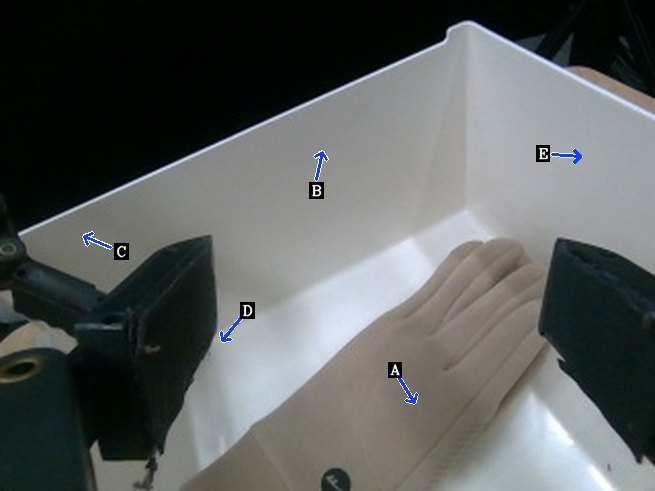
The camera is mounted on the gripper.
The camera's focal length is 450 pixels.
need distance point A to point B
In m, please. 0.145
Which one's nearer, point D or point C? point C
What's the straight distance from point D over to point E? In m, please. 0.248
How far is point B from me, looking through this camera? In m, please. 0.257
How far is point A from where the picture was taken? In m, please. 0.228
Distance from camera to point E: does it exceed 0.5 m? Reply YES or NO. NO
